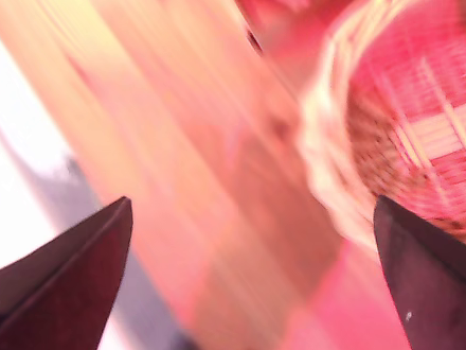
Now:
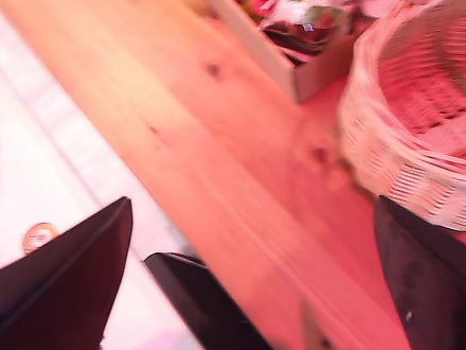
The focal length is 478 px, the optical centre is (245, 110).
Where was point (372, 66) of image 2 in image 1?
[342, 86]
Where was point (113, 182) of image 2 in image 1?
[34, 138]
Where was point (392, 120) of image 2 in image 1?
[354, 183]
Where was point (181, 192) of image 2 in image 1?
[112, 161]
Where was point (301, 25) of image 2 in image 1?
out of view
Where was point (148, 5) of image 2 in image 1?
out of view
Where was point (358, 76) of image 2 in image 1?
[320, 100]
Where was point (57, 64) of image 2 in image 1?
out of view
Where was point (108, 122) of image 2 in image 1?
[27, 55]
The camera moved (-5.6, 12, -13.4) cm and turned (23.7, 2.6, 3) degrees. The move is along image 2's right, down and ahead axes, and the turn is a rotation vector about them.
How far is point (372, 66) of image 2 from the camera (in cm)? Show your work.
In image 1: (342, 86)
Lens distortion: small
Corrected for the turn = (342, 86) rotated by (-23.7, -2.6, -3) degrees = (329, 286)
Disparity in y = 286 − 66 = 220 px
Pixels from centre = 286 − 110 = 176 px
Depth = (focal length × move down − pixels from centre × move ahead) / disparity = (478 × 12 − 176 × (-13.4)) / 220 = (5736 − (-2358.4)) / 220 = 8094.4 / 220 = 36.8 cm
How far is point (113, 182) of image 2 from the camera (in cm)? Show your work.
In image 1: (34, 138)
Lens distortion: small
Corrected for the turn = (34, 138) rotated by (-23.7, -2.6, -3) degrees = (-14, 372)
Disparity in y = 372 − 182 = 190 px
Pixels from centre = 372 − 110 = 262 px
Depth = (focal length × move down − pixels from centre × move ahead) / disparity = (478 × 12 − 262 × (-13.4)) / 190 = (5736 − (-3510.8)) / 190 = 9246.8 / 190 = 48.7 cm
